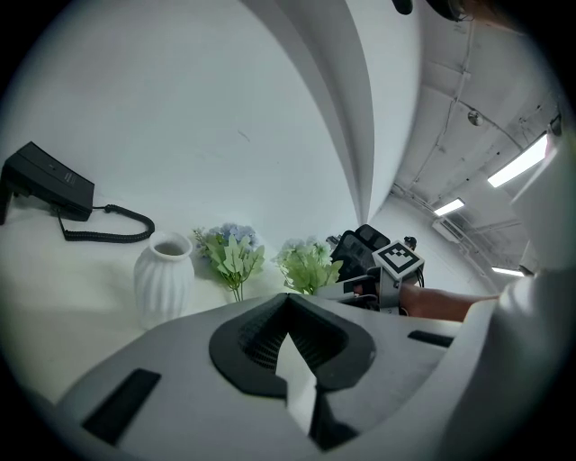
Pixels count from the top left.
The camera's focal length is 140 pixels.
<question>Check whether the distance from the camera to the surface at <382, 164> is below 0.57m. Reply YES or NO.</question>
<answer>NO</answer>
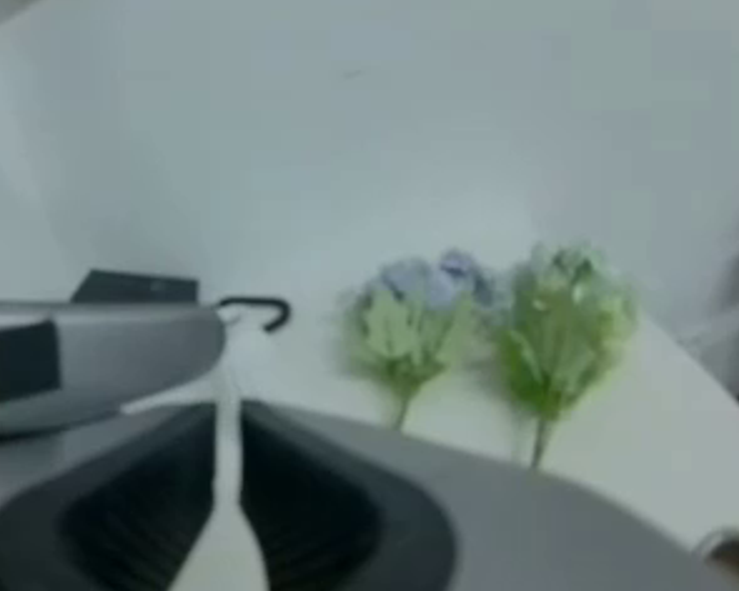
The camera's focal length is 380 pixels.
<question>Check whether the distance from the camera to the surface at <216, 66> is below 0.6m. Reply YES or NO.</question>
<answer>YES</answer>
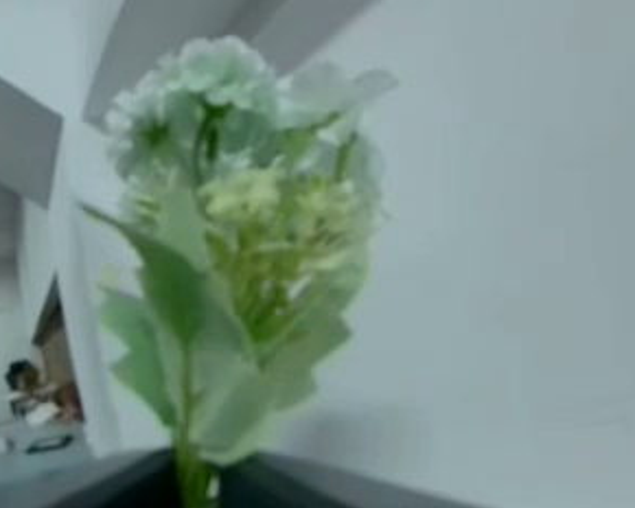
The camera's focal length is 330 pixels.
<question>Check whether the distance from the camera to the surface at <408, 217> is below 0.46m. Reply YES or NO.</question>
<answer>YES</answer>
